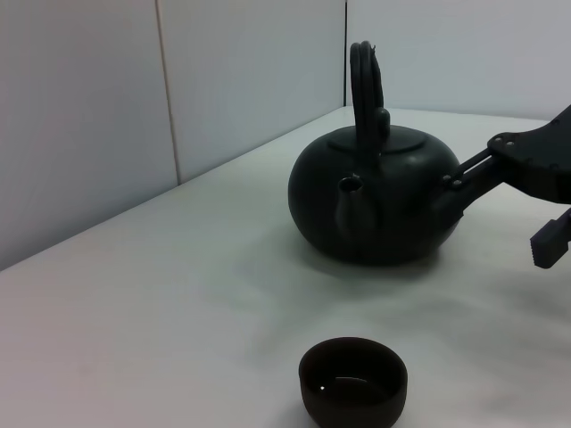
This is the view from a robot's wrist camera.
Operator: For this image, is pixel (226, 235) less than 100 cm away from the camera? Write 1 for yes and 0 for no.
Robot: 1
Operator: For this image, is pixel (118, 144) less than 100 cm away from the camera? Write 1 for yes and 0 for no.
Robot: 1
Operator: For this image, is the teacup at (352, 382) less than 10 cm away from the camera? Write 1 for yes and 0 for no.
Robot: 0
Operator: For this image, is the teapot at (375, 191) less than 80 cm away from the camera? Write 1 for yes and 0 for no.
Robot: 1
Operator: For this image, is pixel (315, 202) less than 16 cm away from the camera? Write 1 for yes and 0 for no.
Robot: 0
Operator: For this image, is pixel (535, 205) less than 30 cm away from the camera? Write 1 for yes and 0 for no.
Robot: 0
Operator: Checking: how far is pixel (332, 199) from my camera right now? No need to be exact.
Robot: 37 cm
